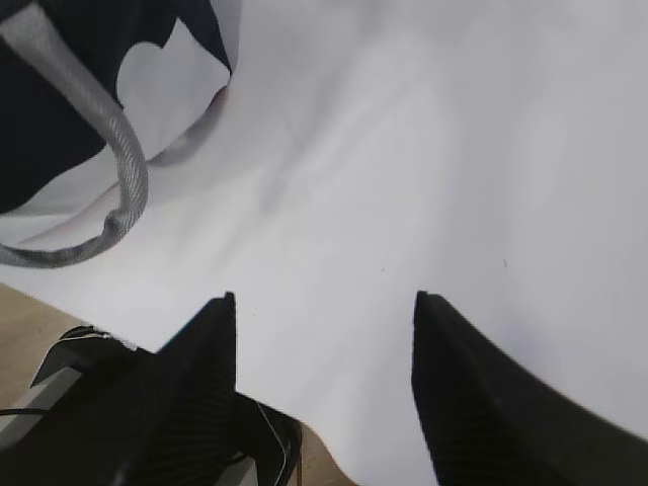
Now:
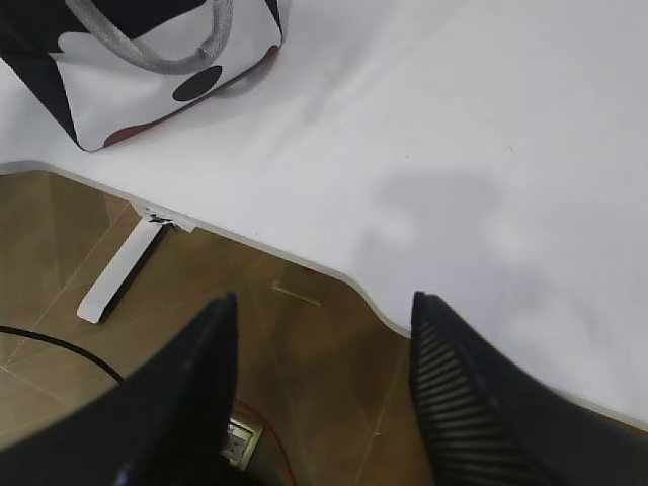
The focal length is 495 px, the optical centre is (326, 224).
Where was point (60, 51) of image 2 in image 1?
out of view
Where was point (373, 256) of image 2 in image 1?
[337, 401]
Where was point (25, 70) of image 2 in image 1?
out of view
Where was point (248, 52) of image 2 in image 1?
[184, 117]
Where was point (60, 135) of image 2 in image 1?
out of view
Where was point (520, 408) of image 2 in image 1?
on the gripper
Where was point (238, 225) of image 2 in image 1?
hidden
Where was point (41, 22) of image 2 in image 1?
out of view
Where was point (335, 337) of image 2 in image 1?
hidden
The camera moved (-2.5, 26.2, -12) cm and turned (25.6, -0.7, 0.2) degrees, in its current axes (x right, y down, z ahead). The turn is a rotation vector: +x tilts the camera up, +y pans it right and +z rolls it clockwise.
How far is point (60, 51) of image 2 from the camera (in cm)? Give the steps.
Match in image 1: out of view, so can't triangulate
Estimated depth ≈ 39.3 cm
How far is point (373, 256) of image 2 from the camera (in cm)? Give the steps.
Match in image 1: (337, 401)
Lens distortion: small
Without the rotation = (337, 401) rotated by (-25.6, 0.7, -0.2) degrees = (349, 724)
Disparity in y = 724 − 256 = 468 px
Pixels from centre = 724 − 224 = 500 px
Depth = (focal length × move down − pixels from centre × move ahead) ÷ disparity = (495 × 26.2 − 500 × (-12)) ÷ 468 = (12969 − (-6000)) ÷ 468 = 18969 ÷ 468 = 40.5 cm
